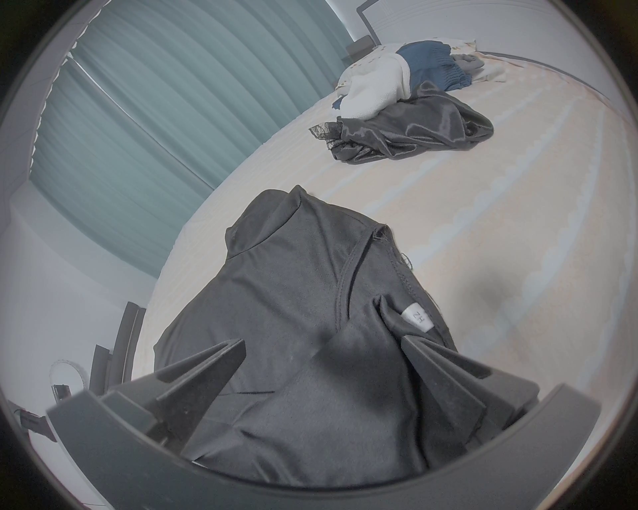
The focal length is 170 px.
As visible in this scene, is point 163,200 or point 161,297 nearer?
point 161,297

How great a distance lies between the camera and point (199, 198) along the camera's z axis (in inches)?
53.47

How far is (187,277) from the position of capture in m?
0.439

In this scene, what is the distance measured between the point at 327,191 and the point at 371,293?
17.1 cm

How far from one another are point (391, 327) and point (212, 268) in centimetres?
37.7

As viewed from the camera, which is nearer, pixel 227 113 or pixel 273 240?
pixel 273 240

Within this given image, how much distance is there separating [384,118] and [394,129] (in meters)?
0.034

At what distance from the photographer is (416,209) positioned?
14.9cm

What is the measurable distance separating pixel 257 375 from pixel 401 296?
0.154 meters

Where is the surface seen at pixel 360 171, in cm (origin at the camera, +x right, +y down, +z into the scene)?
(5.9, -11.8, 22.8)

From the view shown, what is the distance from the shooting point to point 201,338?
0.229m

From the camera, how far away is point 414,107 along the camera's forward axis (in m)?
0.167

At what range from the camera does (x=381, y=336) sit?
0.332 ft

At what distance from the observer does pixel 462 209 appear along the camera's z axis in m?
0.122

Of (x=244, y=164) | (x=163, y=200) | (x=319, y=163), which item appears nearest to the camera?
(x=319, y=163)

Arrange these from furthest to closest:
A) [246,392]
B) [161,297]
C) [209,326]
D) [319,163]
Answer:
[161,297] > [319,163] > [209,326] > [246,392]

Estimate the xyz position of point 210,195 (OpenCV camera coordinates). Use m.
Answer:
(-0.792, -0.434, 1.099)

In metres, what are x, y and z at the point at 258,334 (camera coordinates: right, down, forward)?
(-0.065, 0.086, 0.172)

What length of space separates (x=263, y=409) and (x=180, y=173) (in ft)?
5.684

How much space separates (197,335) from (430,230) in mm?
358

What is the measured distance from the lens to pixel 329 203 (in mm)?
227

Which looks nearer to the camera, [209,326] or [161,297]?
[209,326]

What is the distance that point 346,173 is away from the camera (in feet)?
0.801
